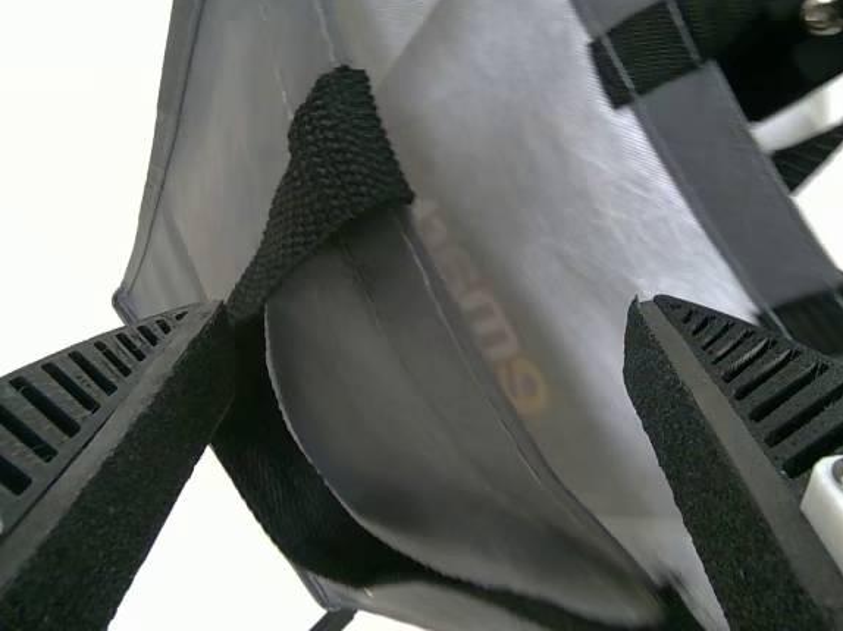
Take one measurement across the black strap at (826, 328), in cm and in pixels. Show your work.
Physical span ≈ 2.4 cm
Endpoints: (811, 295), (839, 354)
Span in the image = √((839 − 811)² + (354 − 295)²) = 65 px
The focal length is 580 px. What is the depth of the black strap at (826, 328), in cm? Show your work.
Distance = focal length × physical span ÷ span in the image = 580 × 2.4 ÷ 65 = 21.4 cm
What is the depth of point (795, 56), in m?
0.189
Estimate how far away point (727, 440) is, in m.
0.075
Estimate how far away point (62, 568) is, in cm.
6.3
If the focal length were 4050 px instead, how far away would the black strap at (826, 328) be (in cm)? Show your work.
Distance = focal length × physical span ÷ span in the image = 4050 × 2.4 ÷ 65 = 149.5 cm
